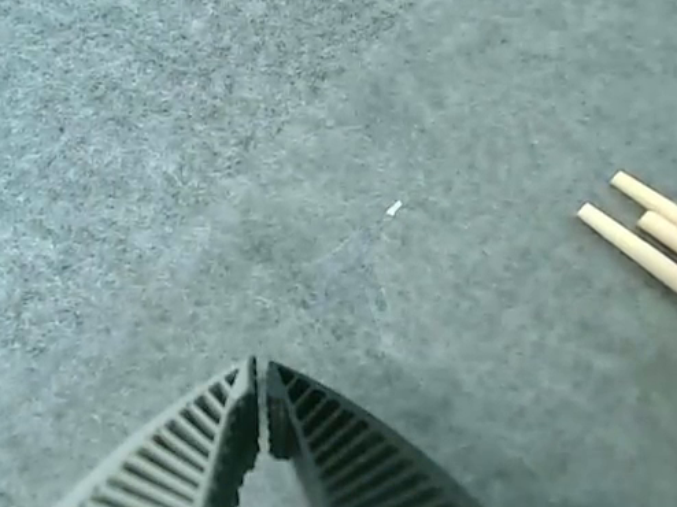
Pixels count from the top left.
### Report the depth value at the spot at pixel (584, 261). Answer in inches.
Somewhere near 7.0 in.

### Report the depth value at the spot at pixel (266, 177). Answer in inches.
Somewhere near 7.5 in.

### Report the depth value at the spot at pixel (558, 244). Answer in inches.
Somewhere near 7.0 in.

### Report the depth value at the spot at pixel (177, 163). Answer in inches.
Somewhere near 7.6 in.

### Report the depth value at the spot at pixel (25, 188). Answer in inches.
Somewhere near 7.5 in.

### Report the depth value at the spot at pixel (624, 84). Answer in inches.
Somewhere near 7.9 in.

